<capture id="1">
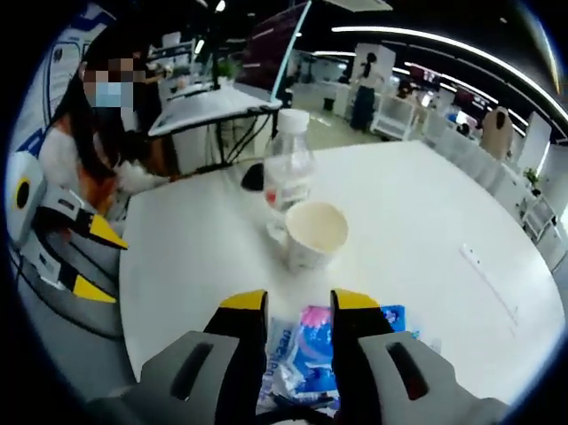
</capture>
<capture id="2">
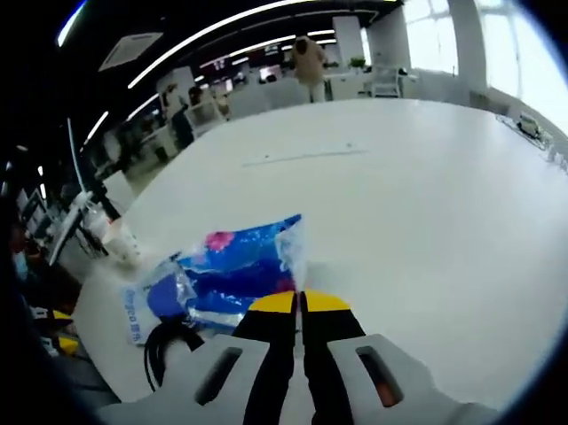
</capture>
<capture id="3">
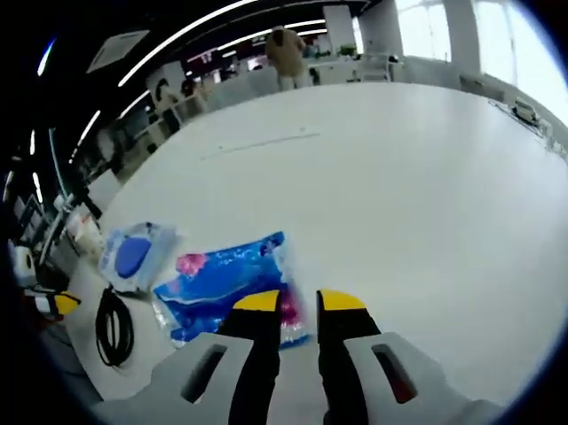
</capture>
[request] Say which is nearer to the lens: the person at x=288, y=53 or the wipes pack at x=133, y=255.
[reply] The wipes pack.
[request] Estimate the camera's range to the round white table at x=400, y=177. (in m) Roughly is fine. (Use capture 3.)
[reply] ~0.2 meters.
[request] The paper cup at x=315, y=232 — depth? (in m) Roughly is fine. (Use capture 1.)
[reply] ~0.2 meters.
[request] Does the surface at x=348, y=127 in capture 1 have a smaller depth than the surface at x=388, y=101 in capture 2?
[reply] No.
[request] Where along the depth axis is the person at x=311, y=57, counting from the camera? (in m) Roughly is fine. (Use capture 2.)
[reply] ~1.8 meters.
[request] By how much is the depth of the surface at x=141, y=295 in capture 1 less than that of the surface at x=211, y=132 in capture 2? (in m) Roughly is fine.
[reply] 0.7 meters.
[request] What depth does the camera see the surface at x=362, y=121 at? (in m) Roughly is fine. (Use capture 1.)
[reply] ~2.8 meters.
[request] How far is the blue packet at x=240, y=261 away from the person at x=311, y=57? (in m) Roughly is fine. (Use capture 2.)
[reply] ~2.6 meters.
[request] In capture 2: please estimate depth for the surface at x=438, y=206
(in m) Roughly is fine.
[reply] ~0.2 meters.
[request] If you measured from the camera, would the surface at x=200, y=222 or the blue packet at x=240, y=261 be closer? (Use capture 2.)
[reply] The blue packet at x=240, y=261.
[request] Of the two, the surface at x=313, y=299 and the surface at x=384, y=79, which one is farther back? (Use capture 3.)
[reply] The surface at x=384, y=79.
